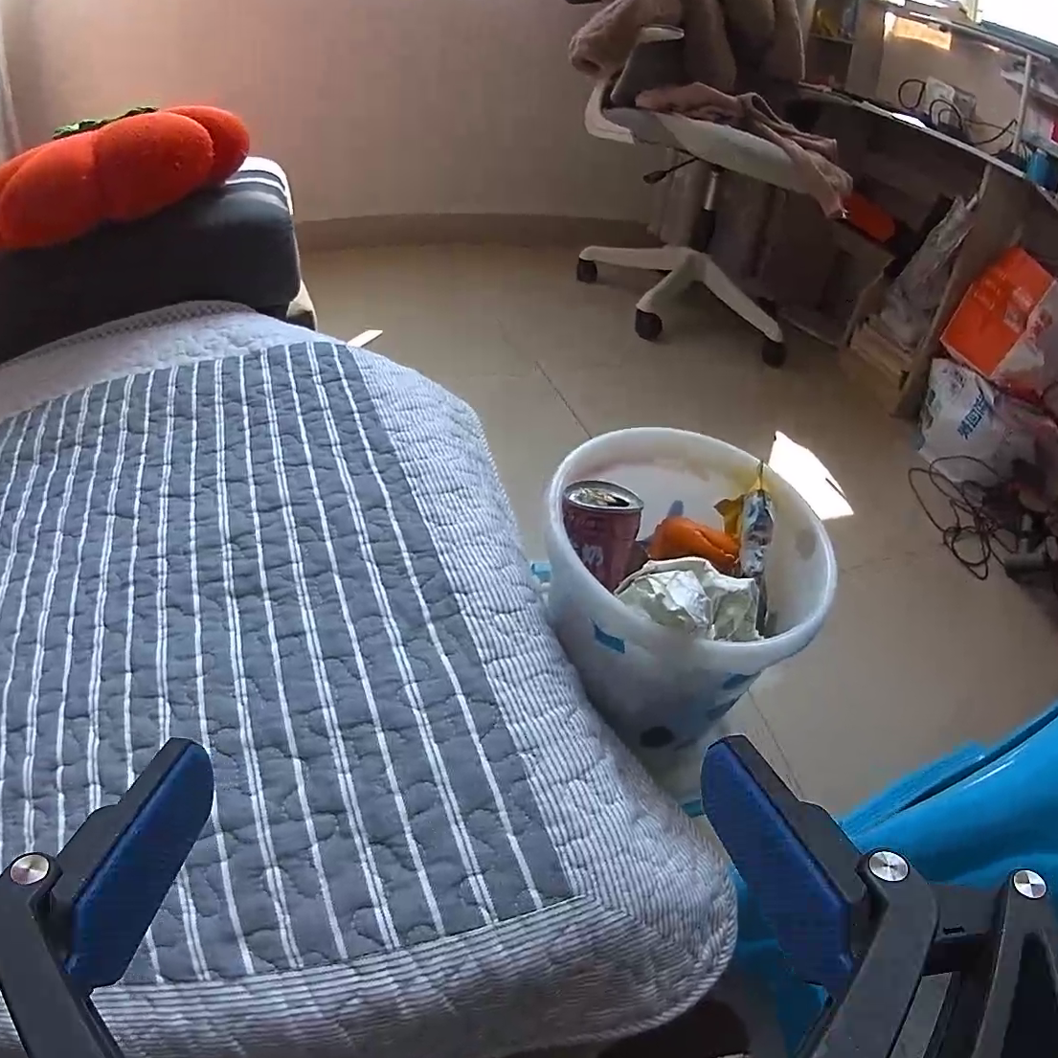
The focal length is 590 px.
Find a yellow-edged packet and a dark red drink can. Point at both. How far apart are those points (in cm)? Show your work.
Yellow-edged packet: at (754, 520), depth ≈ 33.0 cm
Dark red drink can: at (601, 525), depth ≈ 31.7 cm
Gap in the image plane ≈ 10.4 cm
Depth gap = 33.0 - 31.7 = 1.3 cm
Distance = sqrt(gap in the image plane^2 + depth gap^2) = sqrt(10.4^2 + 1.3^2) = 10.5 cm
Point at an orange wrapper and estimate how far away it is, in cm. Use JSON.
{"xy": [690, 539], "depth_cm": 36.5}
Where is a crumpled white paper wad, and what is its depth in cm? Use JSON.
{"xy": [686, 606], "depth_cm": 26.9}
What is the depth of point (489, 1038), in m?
0.21
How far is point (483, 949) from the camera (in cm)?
21.1
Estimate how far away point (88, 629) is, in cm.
30.0
